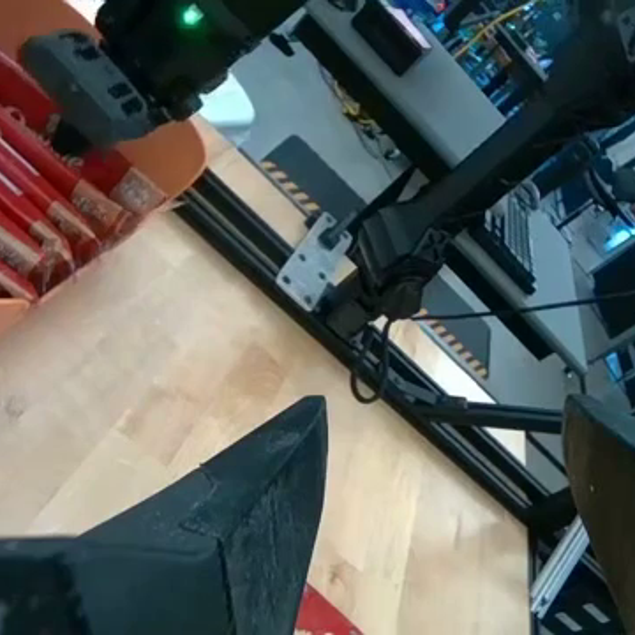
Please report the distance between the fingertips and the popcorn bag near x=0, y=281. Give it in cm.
About 27.3 centimetres.
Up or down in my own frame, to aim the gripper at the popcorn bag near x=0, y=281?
Down.
